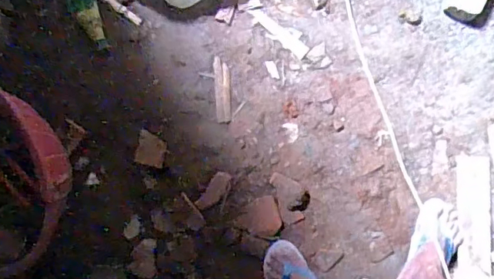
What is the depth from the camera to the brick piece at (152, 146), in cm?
105.5
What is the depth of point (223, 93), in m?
1.083
